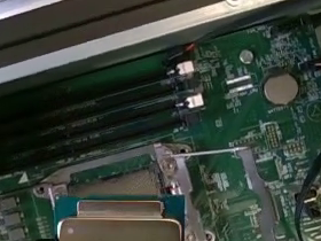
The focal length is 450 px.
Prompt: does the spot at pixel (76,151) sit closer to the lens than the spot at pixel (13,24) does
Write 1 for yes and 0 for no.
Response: 0

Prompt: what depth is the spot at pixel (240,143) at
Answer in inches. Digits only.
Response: 11.5

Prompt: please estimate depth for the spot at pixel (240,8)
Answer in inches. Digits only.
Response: 5.4

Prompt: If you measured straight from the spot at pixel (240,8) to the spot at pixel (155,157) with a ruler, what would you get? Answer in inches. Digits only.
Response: 6.3

